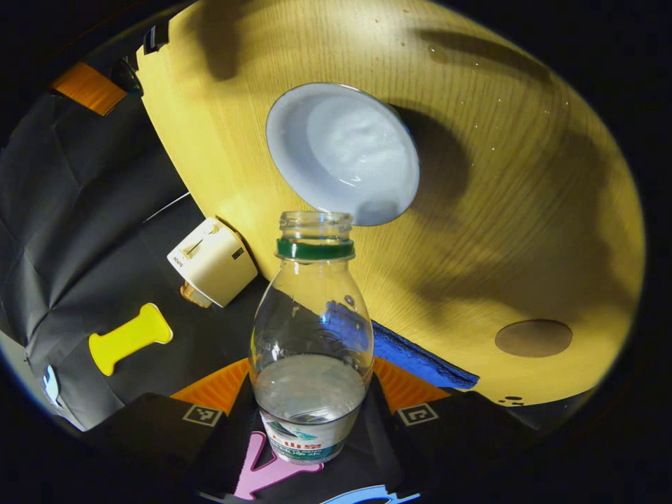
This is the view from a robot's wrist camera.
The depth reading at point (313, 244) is 8 centimetres.
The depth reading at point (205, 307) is 45 centimetres.
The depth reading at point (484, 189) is 10 centimetres.
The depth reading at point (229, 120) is 17 centimetres.
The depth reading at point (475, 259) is 14 centimetres.
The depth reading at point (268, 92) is 12 centimetres.
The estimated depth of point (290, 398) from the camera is 7 centimetres.
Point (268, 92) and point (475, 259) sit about 20 centimetres from each other.
